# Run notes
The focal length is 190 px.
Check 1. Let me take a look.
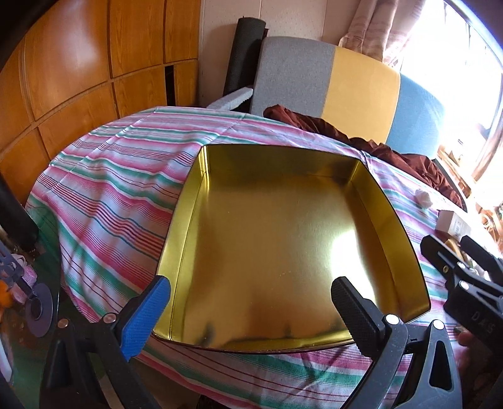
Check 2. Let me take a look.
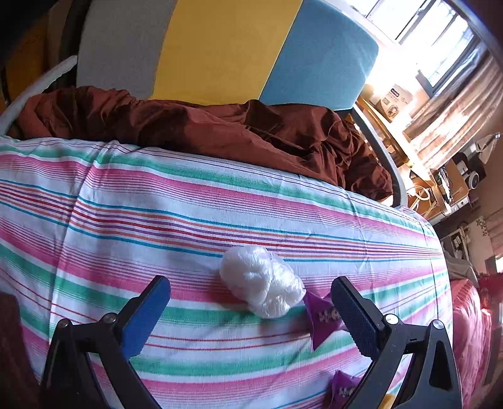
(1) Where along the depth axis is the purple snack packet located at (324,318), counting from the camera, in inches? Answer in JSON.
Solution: {"result_in": 5.7}
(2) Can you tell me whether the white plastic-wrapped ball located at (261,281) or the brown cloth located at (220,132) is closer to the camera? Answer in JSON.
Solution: {"result": "white plastic-wrapped ball"}
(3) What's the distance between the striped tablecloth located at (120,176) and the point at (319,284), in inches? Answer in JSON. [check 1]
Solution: {"result_in": 14.8}
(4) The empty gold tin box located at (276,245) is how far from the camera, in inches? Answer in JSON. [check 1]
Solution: {"result_in": 9.1}
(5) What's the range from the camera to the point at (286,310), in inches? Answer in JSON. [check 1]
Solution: {"result_in": 7.1}
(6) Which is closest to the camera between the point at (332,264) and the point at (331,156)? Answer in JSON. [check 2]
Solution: {"result": "point at (332,264)"}
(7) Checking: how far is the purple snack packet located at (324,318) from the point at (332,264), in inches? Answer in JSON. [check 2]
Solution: {"result_in": 3.0}
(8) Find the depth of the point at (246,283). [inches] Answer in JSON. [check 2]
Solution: {"result_in": 5.2}
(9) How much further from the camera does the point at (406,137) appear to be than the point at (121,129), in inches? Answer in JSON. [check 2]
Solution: {"result_in": 28.7}
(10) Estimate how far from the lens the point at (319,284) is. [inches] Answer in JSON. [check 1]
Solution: {"result_in": 7.9}
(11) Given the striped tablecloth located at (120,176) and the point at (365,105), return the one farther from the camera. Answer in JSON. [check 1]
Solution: {"result": "point at (365,105)"}
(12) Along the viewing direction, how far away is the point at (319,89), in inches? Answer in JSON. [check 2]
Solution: {"result_in": 21.9}
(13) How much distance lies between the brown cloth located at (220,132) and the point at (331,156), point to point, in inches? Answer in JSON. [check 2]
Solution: {"result_in": 10.8}
